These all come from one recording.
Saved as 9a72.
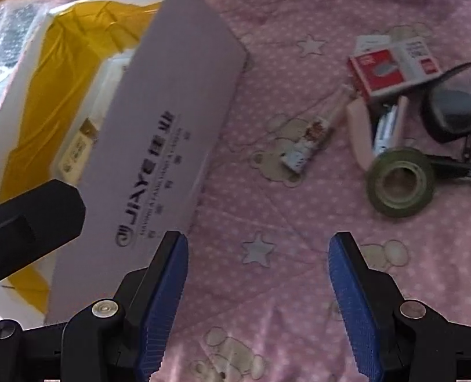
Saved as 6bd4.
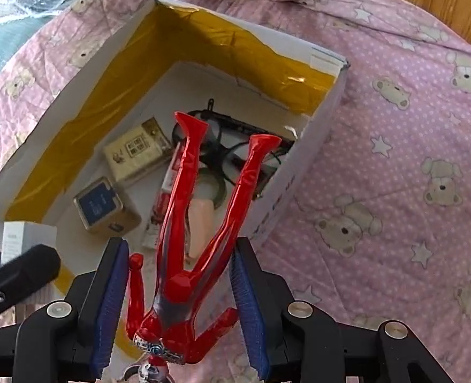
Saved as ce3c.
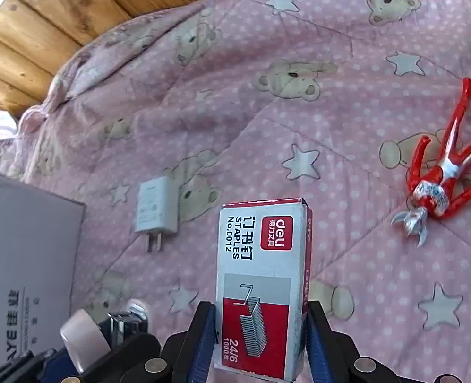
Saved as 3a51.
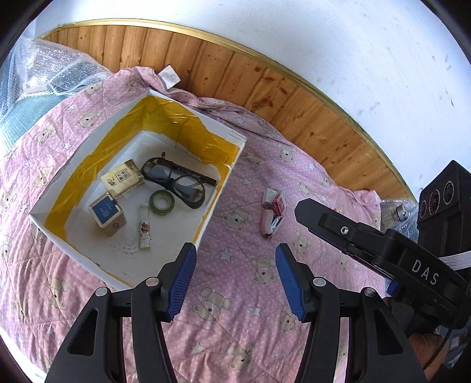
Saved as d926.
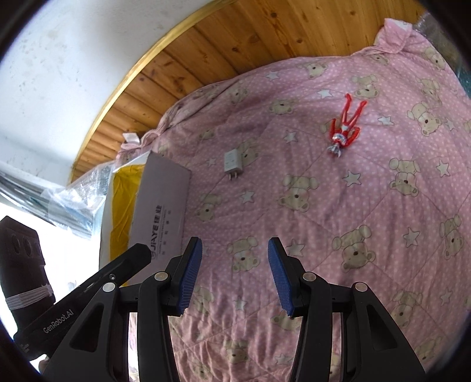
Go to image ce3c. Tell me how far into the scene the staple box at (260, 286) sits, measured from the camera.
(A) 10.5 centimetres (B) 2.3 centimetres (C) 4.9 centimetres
A
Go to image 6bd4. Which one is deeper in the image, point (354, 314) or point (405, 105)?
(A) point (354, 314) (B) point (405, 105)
B
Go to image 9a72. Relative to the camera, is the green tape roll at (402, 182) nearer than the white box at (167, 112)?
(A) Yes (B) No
A
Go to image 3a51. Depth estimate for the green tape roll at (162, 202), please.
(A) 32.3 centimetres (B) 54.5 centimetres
A
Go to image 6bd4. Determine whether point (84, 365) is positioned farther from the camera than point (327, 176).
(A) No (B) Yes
A
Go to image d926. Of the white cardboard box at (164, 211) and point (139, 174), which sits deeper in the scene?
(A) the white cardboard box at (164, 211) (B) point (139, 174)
B
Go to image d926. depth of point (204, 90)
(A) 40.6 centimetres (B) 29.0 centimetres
A
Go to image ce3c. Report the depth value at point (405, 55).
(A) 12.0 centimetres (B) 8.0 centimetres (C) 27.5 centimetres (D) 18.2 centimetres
D
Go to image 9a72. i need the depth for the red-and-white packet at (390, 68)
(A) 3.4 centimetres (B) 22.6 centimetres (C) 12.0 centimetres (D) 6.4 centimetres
B
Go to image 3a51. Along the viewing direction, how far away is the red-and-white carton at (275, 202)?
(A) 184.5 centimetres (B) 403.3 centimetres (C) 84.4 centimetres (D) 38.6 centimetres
D
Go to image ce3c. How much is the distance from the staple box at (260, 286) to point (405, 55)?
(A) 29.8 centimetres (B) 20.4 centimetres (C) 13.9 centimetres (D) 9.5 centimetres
B
